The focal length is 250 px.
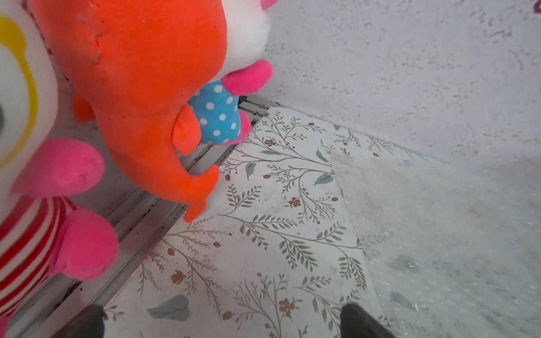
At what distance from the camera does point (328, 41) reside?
1.302ft

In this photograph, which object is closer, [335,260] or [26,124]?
[26,124]

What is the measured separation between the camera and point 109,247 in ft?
0.473

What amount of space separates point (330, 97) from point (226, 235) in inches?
11.66

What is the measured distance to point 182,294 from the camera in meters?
0.195

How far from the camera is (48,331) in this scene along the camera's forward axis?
0.157 meters

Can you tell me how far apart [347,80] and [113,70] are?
36.2cm

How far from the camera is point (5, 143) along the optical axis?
0.076 metres

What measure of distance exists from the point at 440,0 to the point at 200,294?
15.92 inches

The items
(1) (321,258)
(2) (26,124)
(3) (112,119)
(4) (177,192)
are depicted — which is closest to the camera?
(2) (26,124)

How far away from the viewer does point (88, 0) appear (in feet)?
0.354

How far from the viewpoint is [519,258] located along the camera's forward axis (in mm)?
290

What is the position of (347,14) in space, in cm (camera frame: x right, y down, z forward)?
(10.1, -19.9, 37.1)

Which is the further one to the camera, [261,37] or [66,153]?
[261,37]

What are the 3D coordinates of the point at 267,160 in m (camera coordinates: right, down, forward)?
(-0.007, -0.010, 0.333)

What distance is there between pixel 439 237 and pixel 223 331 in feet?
0.783

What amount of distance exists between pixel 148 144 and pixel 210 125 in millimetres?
87

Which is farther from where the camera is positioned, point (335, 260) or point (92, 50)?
point (335, 260)

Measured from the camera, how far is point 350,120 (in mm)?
446

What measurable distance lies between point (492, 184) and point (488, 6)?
0.647 ft

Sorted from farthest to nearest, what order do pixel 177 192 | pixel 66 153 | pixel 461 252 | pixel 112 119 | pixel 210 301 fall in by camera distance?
pixel 461 252 > pixel 177 192 > pixel 210 301 > pixel 112 119 > pixel 66 153

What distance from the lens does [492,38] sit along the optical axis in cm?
34.1

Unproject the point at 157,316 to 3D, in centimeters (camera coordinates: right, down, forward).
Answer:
(-8.8, 10.8, 18.0)
